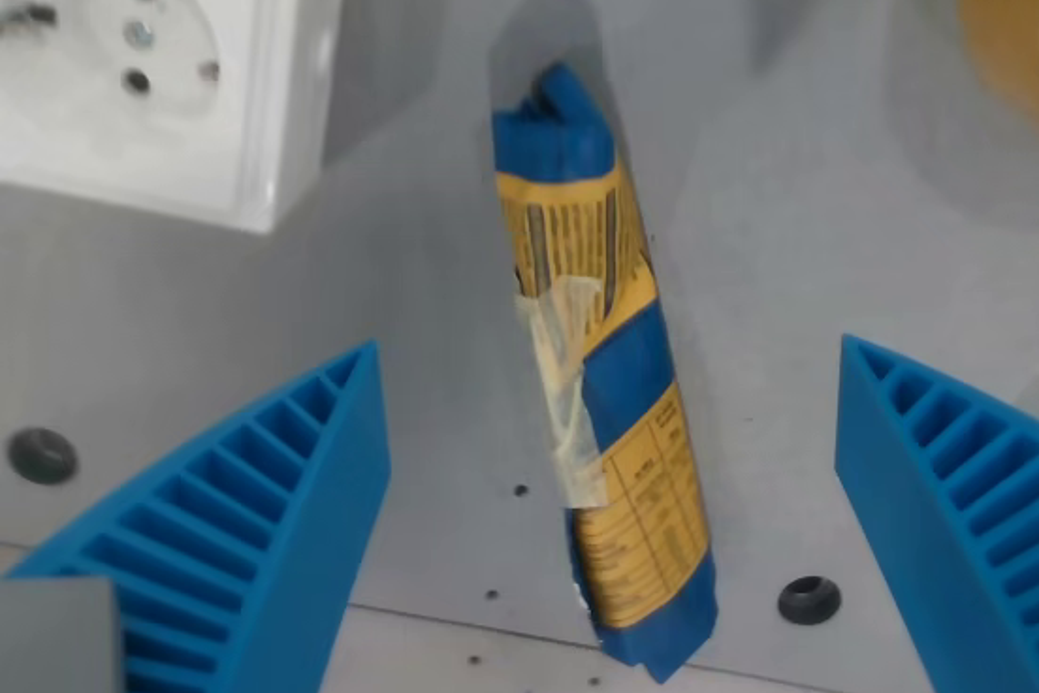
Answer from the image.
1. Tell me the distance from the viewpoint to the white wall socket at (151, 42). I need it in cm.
21.7 centimetres
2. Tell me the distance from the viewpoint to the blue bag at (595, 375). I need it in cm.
25.7 centimetres
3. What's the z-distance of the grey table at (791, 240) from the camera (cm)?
27.4 centimetres
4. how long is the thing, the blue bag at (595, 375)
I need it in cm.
15.4 centimetres
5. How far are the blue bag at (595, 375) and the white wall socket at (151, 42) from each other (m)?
0.112 metres
